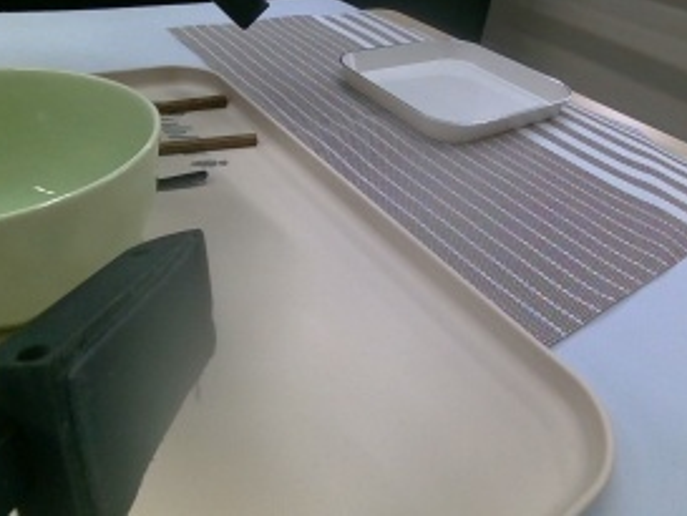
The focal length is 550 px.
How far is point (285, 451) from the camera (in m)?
0.18
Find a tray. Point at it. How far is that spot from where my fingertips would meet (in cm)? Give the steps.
Where the fingertips would meet: at (462, 255), depth ≈ 11.2 cm
Tray: at (461, 94), depth ≈ 45.1 cm
Forward = object depth - fingertip depth = 45.1 - 11.2 = 33.9 cm
Right of the fingertips ≈ 2.7 cm
Down from the fingertips ≈ -10.8 cm
Total distance = √(forward² + right² + down²) = √(33.9² + 2.7² + (-10.8)²) = 35.7 cm
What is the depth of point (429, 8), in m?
1.36
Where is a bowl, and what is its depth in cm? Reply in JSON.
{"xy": [21, 144], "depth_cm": 24.9}
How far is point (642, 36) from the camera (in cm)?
138.8
